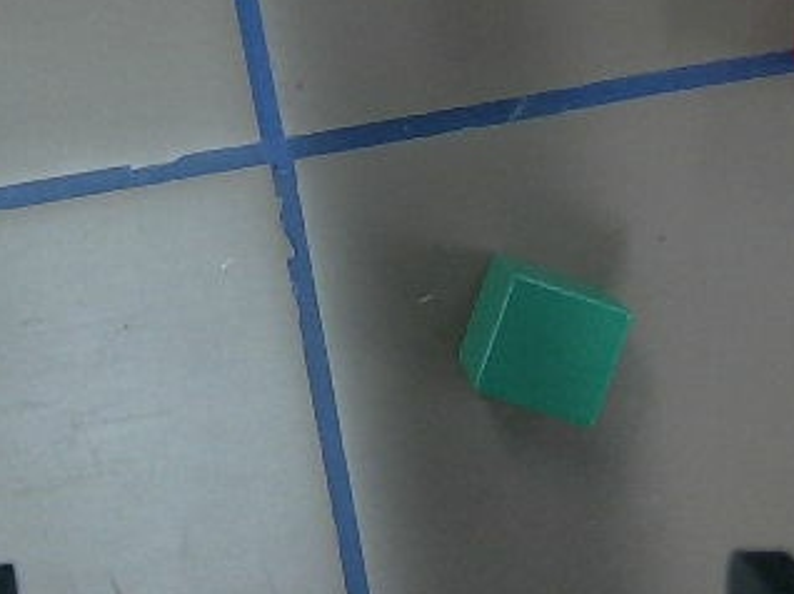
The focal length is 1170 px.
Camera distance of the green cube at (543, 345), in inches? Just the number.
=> 17.8
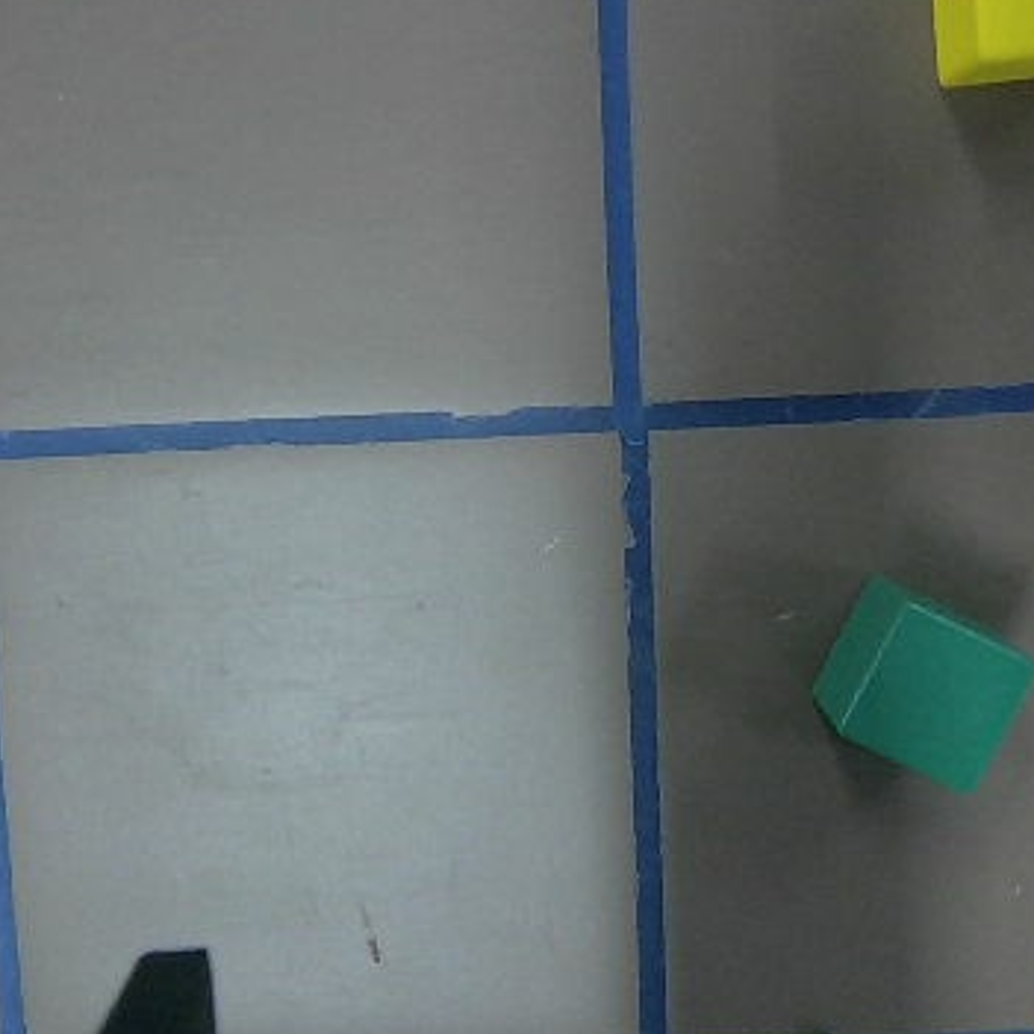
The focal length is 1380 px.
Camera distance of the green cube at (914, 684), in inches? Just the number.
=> 17.4
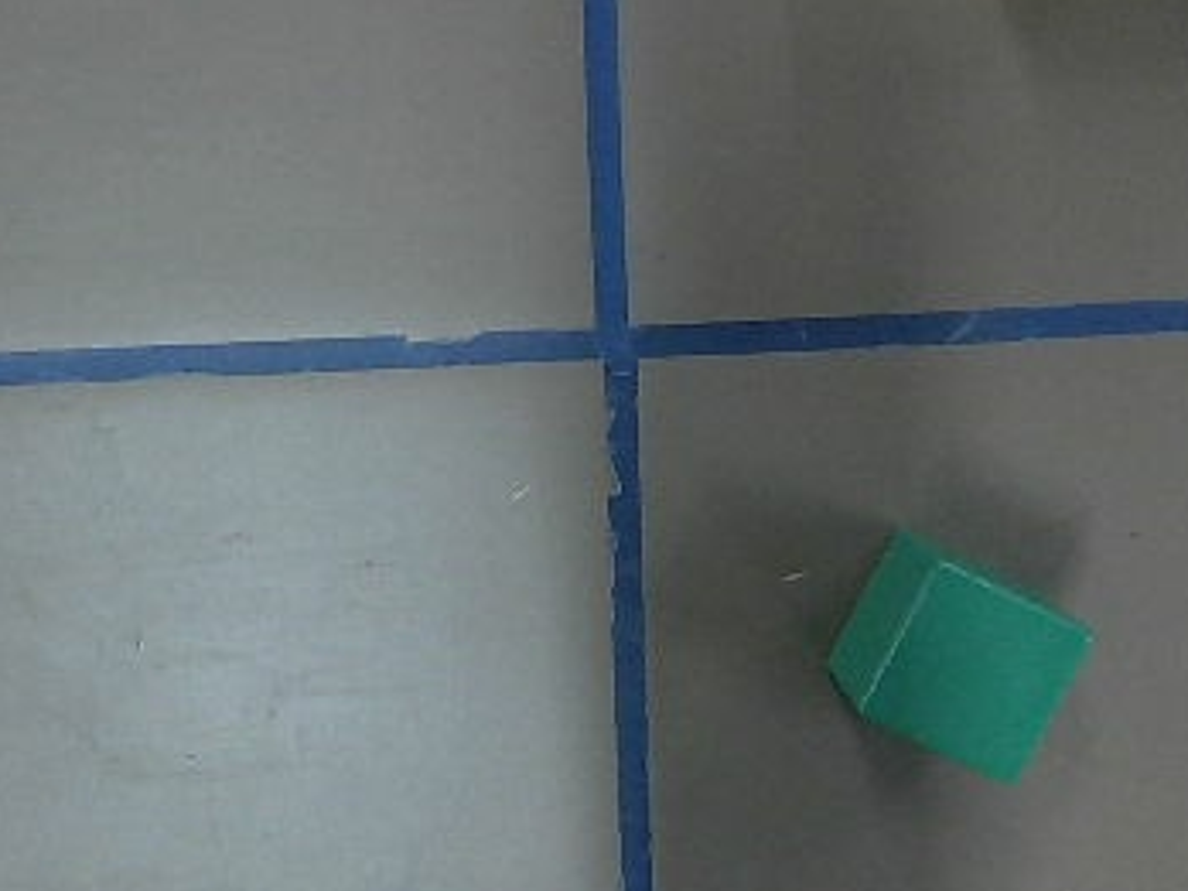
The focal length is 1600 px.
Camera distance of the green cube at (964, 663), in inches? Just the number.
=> 17.2
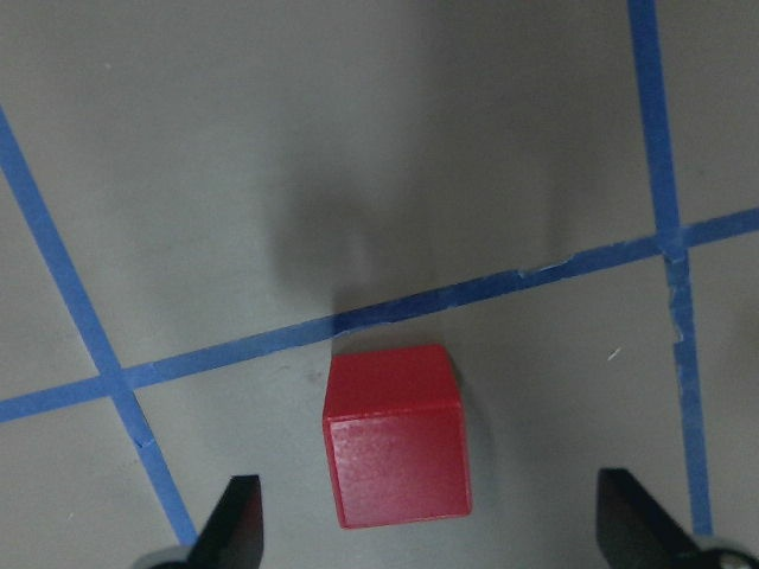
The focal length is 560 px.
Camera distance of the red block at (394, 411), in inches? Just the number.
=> 7.6
